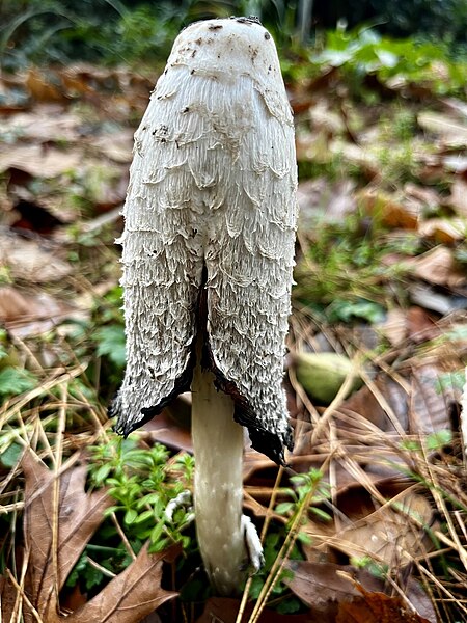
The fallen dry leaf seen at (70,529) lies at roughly 29.1 cm from the camera.
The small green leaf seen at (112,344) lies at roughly 35.6 cm from the camera.
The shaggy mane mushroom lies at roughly 24.5 cm from the camera.
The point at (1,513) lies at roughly 29.5 cm from the camera.
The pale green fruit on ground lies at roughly 37.8 cm from the camera.
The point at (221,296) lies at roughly 24.7 cm from the camera.
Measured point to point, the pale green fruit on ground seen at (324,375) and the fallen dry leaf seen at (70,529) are 13.6 cm apart.
